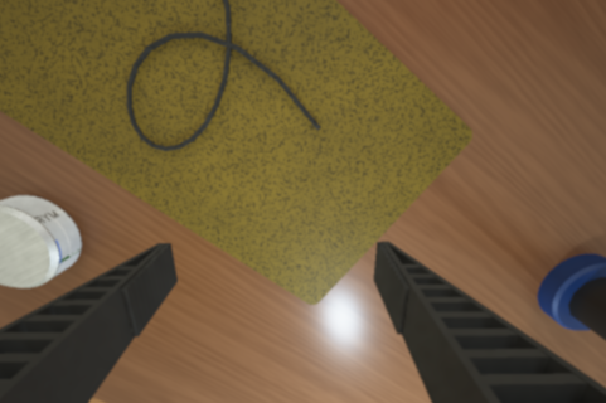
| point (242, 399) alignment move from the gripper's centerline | left: 67 millimetres and down: 308 millimetres |
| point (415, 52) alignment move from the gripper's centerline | right: 110 millimetres and up: 105 millimetres |
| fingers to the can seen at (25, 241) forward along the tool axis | 118 millimetres |
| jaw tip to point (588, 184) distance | 346 millimetres |
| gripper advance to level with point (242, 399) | 154 millimetres |
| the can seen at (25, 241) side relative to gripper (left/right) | left |
